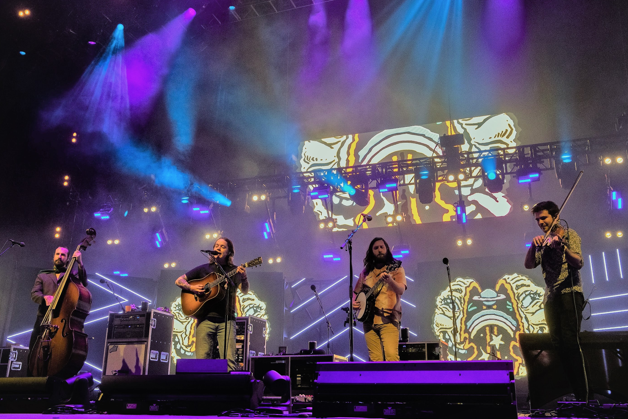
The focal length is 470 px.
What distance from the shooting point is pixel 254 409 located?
11.4 feet

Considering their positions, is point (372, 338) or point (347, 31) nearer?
point (372, 338)

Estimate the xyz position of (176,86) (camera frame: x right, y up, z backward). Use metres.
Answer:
(-3.33, 2.99, -11.40)

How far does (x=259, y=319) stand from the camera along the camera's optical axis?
8.21m

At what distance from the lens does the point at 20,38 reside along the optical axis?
28.9 feet

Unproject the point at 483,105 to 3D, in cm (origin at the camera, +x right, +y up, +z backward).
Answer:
(404, 248, -1115)

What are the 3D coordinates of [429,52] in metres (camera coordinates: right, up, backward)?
(2.66, 3.59, -10.74)

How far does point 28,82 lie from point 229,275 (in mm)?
7455

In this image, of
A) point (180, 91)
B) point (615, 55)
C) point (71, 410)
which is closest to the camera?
point (71, 410)

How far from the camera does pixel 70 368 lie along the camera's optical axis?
4557 mm

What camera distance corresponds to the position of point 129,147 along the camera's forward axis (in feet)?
36.8

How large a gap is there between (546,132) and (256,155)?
23.1 ft

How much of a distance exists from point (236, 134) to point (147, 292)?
4605 mm

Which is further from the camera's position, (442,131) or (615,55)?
(442,131)

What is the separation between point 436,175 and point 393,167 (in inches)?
38.8

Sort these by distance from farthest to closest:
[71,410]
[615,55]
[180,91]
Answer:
[180,91]
[615,55]
[71,410]

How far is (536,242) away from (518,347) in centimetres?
672

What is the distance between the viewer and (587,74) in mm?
9993

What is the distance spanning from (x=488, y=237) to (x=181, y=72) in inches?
331

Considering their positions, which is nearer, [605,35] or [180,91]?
[605,35]

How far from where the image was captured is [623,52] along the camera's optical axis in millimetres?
9422

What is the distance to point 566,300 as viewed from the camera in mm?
3794

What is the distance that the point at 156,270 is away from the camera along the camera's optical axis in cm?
1271
